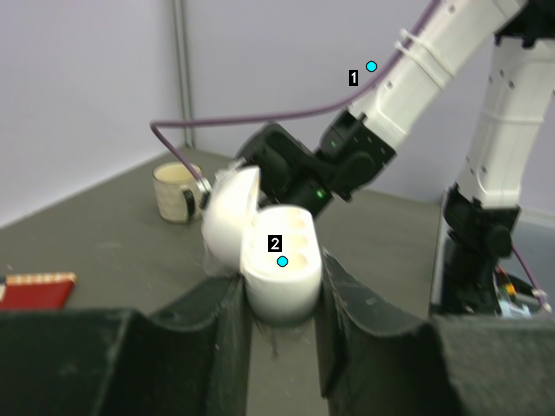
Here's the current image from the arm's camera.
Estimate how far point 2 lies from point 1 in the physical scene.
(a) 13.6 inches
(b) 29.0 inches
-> b
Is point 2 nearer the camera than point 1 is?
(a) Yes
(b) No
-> a
